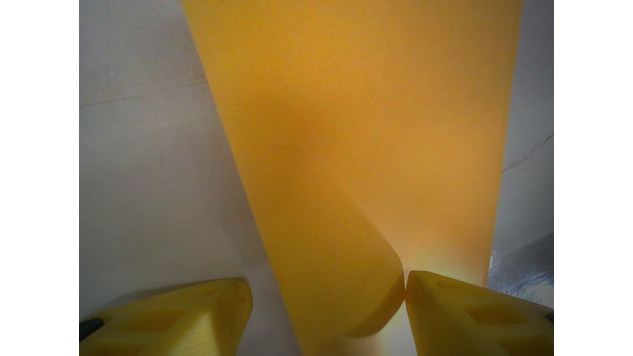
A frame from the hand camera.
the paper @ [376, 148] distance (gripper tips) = 4.7 cm
